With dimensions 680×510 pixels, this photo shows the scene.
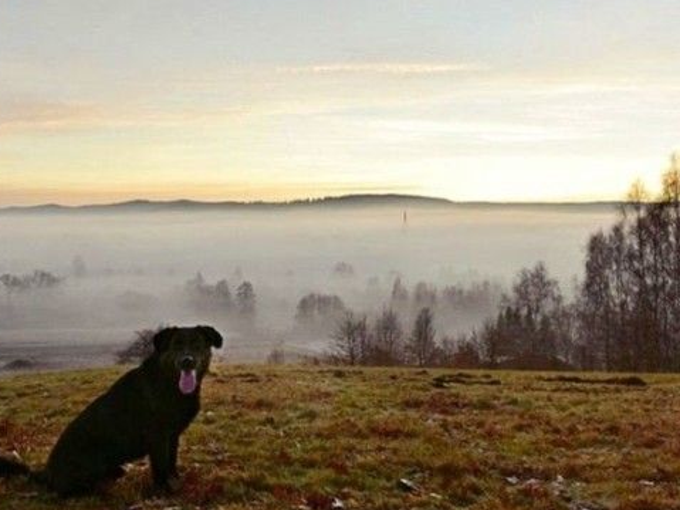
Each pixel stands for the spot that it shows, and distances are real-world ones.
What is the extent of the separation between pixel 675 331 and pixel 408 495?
65.2 m

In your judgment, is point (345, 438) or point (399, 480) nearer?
point (399, 480)

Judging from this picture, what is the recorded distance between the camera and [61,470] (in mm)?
9737

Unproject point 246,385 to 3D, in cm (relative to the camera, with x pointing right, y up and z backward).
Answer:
(-300, -418, -2534)

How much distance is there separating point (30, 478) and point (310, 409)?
896cm

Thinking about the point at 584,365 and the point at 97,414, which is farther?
the point at 584,365

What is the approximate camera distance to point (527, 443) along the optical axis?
14927 mm

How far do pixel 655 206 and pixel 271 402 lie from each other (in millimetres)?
59218

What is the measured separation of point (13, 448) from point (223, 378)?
15.5m

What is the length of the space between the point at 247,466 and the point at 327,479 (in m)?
1.38

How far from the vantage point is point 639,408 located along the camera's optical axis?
72.5 ft

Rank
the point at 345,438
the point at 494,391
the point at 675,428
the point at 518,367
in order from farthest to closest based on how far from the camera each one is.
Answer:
the point at 518,367 → the point at 494,391 → the point at 675,428 → the point at 345,438

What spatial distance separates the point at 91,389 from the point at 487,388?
12892mm

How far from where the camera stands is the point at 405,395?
23.2 m

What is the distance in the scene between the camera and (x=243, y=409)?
18219mm

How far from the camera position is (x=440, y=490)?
1106 cm

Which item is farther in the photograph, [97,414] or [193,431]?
[193,431]

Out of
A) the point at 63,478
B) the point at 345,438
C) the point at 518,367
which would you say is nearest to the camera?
the point at 63,478

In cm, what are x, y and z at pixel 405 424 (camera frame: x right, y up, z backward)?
(130, -339, -1603)

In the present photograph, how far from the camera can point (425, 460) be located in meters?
12.6

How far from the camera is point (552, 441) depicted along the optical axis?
1546 centimetres

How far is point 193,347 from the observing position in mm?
9843

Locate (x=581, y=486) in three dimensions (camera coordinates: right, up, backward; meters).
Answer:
(3.52, -3.38, -11.78)
